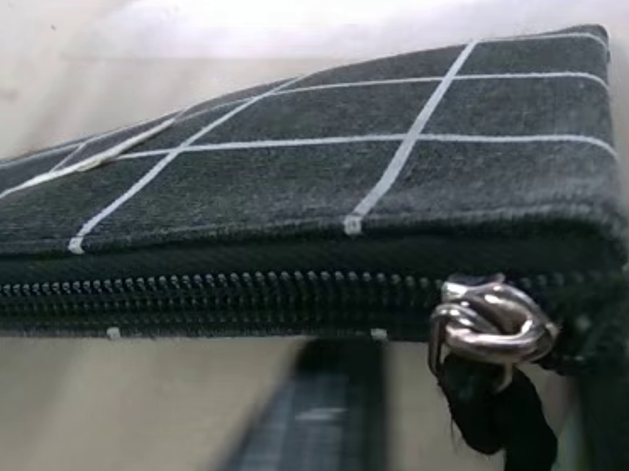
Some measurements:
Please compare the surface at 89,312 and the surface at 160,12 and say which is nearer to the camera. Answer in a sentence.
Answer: Measured from the camera, the closer of the surface at 89,312 and the surface at 160,12 is the surface at 89,312.
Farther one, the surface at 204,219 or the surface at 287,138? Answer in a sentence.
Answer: Comparing the surface at 204,219 with the surface at 287,138, the object at greater depth is the surface at 287,138.
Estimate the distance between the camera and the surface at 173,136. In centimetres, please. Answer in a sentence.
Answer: The scene depth at the surface at 173,136 is 13.2cm.
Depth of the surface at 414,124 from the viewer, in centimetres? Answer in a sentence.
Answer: The estimated depth of the surface at 414,124 from the camera is 10.4cm.
